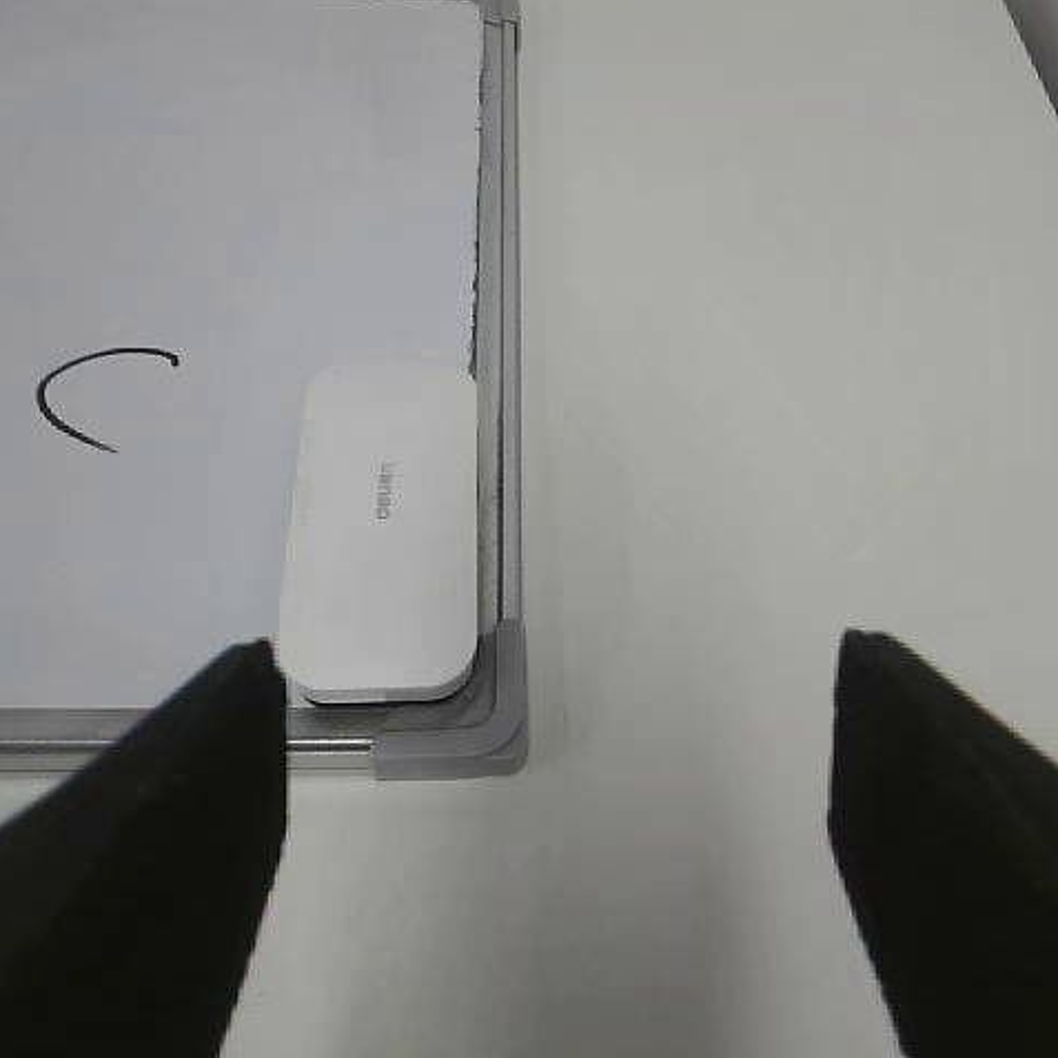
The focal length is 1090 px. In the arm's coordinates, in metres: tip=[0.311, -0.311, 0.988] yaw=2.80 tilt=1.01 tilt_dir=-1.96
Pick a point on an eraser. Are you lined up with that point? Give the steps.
Eraser: pixel (389, 533)
Where the gripper would land if lowered vertically: (487, 1007)
Offset right in the image ≈ -0.036 m
Offset up in the image ≈ 0.135 m
Image right, in the arm's axes = (cos(yaw), sin(yaw)) = (cos(2.80), sin(2.80)) = (-0.942, 0.335)
Image up, in the arm's axes = (-sin(yaw), cos(yaw)) = (-0.335, -0.942)
Move = offset right × image right + offset up × image up = -0.036 × (-0.942, 0.335) + 0.135 × (-0.335, -0.942) = (-0.011, -0.139) m
Target = tip + move = (0.311, -0.311) + (-0.011, -0.139) = (0.300, -0.450) m
Distance to move = √((-0.011)² + (-0.139)²) = 0.139 m
Lined up (within 0.02 m)? 0.139 ≥ 0.02, so no
